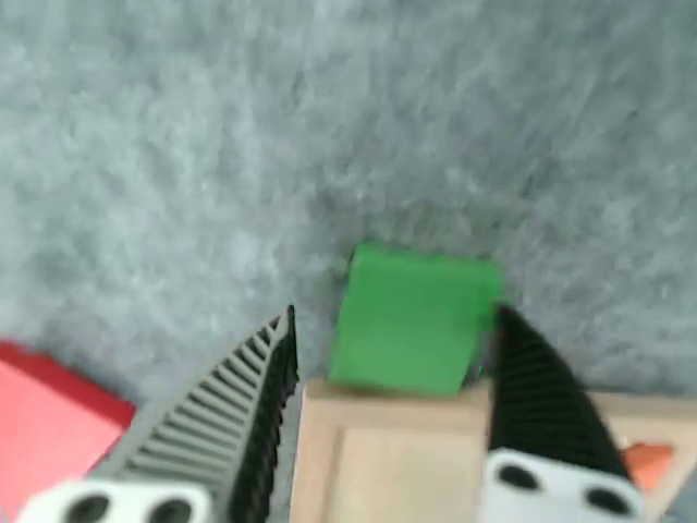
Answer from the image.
(1) Is the gripper opening of 2 centimeters wide enough to fit around the green square?
Solution: no
(2) Camera directions only: what left/right, up/down and forward/back move takes the green square located at (417, 311) to the square wooden tray located at (383, 458)? Give it in centimetres.
Solution: 1 centimeter to the left, then 5 centimeters down, then 3 centimeters forward
